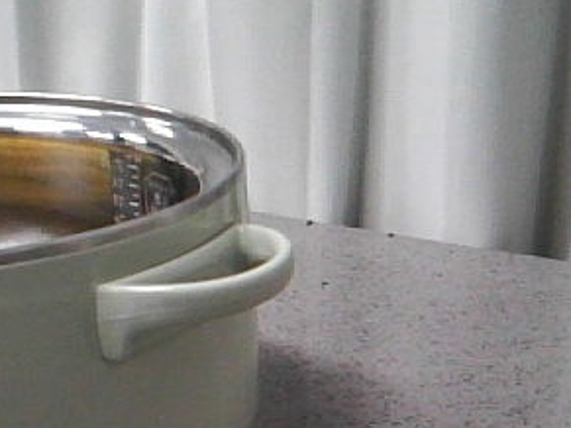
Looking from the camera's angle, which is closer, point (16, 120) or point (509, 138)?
point (16, 120)

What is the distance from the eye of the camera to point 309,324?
56.7cm

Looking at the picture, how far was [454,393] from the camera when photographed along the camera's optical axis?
1.595ft

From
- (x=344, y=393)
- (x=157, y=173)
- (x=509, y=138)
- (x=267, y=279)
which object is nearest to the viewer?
(x=267, y=279)

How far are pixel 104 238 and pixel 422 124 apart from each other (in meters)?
0.430

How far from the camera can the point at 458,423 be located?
45.7 cm

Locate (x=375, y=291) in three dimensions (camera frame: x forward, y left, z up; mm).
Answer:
(620, -59, -50)

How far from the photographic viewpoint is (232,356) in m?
0.364

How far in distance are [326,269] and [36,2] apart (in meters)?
0.343

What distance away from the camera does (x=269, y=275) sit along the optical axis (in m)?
0.316

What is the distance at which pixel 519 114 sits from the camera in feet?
2.215

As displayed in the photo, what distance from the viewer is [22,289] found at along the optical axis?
0.920 ft

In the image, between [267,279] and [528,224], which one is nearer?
[267,279]

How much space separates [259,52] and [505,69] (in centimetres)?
17.9

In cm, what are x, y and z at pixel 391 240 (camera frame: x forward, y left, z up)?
(71.9, -8.0, -2.0)

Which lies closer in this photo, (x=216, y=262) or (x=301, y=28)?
(x=216, y=262)

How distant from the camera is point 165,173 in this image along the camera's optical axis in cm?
43.6

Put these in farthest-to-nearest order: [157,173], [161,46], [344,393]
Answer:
[161,46], [344,393], [157,173]

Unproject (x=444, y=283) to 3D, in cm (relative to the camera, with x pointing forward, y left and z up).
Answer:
(63.4, -10.6, -4.6)

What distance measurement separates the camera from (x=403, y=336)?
0.554m

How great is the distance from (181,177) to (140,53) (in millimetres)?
378

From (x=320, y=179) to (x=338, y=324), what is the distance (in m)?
0.188

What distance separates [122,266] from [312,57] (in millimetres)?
437
